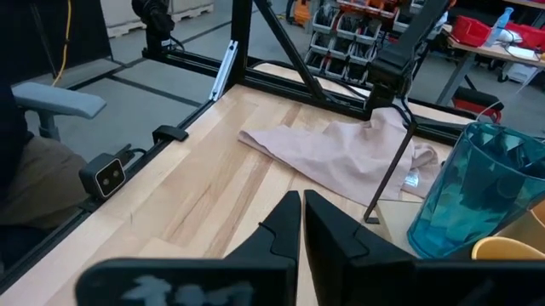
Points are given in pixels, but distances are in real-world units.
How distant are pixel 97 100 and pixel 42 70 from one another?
186.9 centimetres

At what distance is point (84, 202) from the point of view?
0.368 metres

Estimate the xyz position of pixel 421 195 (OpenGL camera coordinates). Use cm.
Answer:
(25.9, -7.1, -48.3)

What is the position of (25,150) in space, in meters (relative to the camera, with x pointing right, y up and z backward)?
(-0.593, 0.010, -0.650)

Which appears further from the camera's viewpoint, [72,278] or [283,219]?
[72,278]

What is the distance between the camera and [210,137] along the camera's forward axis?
524 millimetres

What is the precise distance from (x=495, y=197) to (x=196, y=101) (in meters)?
2.184

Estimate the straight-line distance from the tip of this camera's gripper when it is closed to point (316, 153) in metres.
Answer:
0.395

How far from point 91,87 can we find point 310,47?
5.749 feet

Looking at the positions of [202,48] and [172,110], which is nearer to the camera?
[172,110]

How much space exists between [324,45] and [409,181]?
1896mm

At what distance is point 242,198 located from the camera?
418 mm

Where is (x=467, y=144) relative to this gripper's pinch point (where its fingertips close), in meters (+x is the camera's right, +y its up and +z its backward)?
(0.170, 0.028, -0.146)

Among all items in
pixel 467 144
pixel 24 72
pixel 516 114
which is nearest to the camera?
pixel 467 144

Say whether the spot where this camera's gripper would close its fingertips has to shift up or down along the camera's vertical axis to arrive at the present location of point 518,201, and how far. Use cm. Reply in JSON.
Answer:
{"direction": "down", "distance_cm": 2.2}

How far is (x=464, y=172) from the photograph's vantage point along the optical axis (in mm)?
258

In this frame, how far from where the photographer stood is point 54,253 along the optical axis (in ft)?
1.028

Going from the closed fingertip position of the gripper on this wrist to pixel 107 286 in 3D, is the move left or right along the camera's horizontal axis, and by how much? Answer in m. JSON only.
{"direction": "left", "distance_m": 0.032}

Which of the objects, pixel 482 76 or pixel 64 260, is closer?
pixel 64 260

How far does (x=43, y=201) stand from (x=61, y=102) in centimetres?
29.2

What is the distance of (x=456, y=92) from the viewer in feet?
7.490

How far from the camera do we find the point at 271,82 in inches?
27.81

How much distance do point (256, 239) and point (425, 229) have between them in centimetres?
32.0

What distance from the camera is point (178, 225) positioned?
0.366 meters

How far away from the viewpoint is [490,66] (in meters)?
3.988

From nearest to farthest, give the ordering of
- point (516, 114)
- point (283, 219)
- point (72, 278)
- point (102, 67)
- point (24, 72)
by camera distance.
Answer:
point (283, 219)
point (72, 278)
point (24, 72)
point (102, 67)
point (516, 114)

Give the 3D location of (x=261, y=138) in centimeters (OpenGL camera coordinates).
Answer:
(-2.3, 3.0, -51.7)
